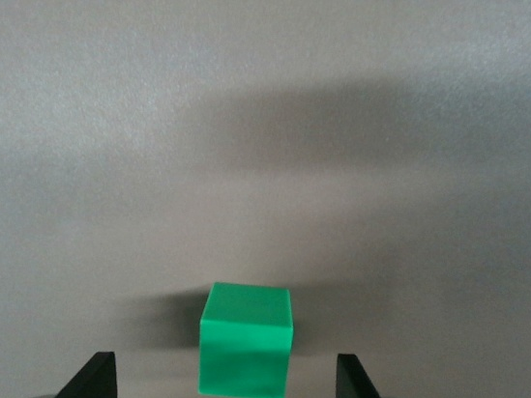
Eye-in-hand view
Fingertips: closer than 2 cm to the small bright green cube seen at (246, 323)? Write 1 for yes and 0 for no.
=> 0
